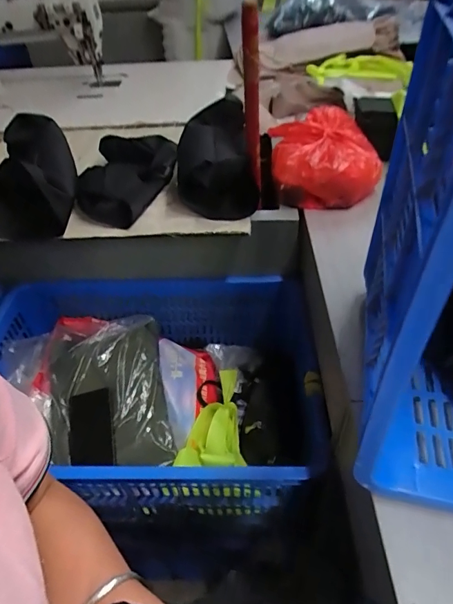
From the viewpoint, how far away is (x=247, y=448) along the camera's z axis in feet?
2.563

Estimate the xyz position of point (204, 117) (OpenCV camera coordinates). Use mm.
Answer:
(-41, -347, 791)

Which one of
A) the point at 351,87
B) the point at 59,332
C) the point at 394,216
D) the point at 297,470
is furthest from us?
the point at 351,87

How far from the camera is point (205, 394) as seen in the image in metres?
0.866

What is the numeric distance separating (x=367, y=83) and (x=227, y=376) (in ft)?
2.527

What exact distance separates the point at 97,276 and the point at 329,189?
470mm

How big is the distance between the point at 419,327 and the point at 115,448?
616mm

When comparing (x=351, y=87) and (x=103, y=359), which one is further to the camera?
(x=351, y=87)

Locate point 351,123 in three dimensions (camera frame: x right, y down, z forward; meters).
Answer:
(0.237, -0.339, 0.800)

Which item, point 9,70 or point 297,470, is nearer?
point 297,470

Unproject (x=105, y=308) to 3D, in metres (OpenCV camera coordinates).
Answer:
(-0.253, 0.014, 0.883)

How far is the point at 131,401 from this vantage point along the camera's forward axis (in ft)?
2.550

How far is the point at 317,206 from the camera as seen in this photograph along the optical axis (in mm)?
776

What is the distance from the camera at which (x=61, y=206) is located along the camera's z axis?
2.309ft

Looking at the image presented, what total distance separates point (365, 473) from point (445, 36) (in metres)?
0.370

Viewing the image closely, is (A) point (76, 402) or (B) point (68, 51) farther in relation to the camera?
(B) point (68, 51)

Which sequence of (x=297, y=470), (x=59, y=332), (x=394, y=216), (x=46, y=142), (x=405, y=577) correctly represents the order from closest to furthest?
(x=405, y=577) → (x=394, y=216) → (x=297, y=470) → (x=46, y=142) → (x=59, y=332)

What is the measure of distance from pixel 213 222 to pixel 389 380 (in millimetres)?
481

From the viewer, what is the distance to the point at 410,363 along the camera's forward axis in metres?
0.308

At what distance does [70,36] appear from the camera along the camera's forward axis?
1.153 meters

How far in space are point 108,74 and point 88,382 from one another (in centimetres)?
99.3

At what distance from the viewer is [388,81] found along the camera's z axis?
1.031 meters

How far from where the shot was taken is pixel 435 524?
39.9 cm
